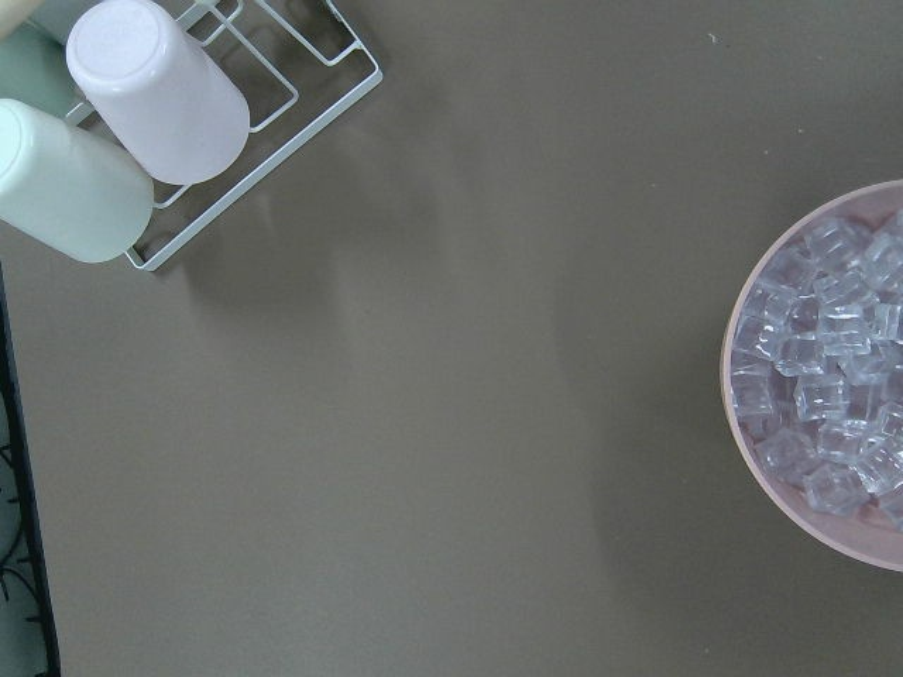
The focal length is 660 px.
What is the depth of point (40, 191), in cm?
33.9
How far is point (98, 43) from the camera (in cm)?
32.2
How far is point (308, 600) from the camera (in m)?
0.47
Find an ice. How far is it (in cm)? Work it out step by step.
Location: (835, 490)
Opposite edges: (809, 504), (858, 477)
Apparent size = sqrt((858 - 809)^2 + (504 - 477)^2) = 56 px
True size ≈ 3.2 cm
Depth = focal length * true size / apparent size = 660 * 3.2 / 56 = 37.7 cm
